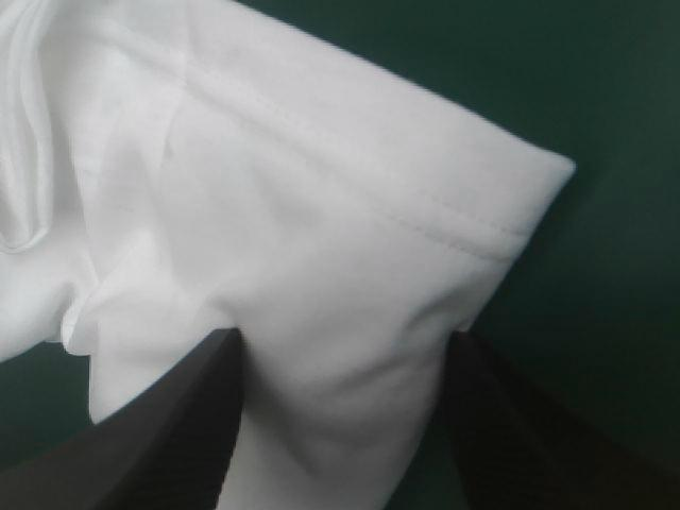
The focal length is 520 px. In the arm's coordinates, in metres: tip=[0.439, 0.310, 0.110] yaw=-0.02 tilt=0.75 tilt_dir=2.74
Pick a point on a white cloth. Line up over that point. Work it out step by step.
White cloth: at (256, 181)
Going straight down, the gripper lands at: (344, 368)
Error right in the picture ≈ -0.018 m
Error up in the picture ≈ 0.043 m
Picture right, in the arm's axes = (cos(yaw), sin(yaw)) = (cos(-0.02), sin(-0.02)) = (1.000, -0.020)
Picture up, in the arm's axes = (-sin(yaw), cos(yaw)) = (0.020, 1.000)
Move = error right * picture right + error up * picture up = -0.018 * (1.000, -0.020) + 0.043 * (0.020, 1.000) = (-0.017, 0.043) m
New position = tip + move = (0.439, 0.310) + (-0.017, 0.043) = (0.422, 0.353) m
Distance to move = sqrt((-0.017)^2 + 0.043^2) = 0.046 m
Lined up before the move (within 0.02 m)? 0.046 >= 0.02, so no
